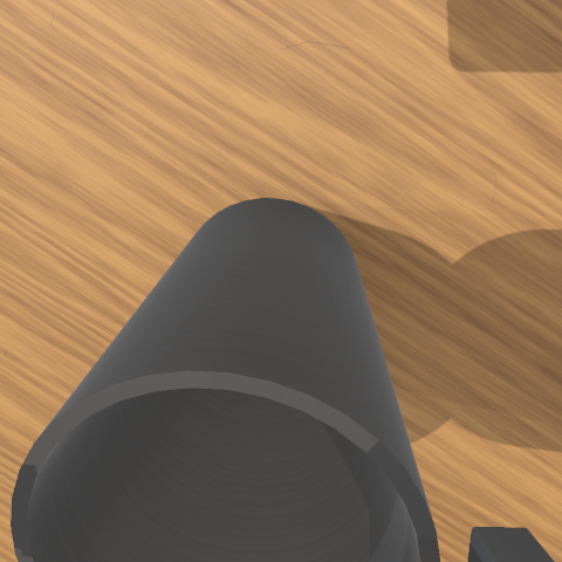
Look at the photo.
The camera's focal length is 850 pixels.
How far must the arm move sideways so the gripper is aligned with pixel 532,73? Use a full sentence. Compared with the fingertips, pixel 532,73 sits off to the side by 7.8 cm to the right.
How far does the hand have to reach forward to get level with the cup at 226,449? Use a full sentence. The approach-axis offset between the TCP and the cup at 226,449 is 7.7 cm.
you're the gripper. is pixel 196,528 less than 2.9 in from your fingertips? yes
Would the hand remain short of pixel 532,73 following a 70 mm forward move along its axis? yes
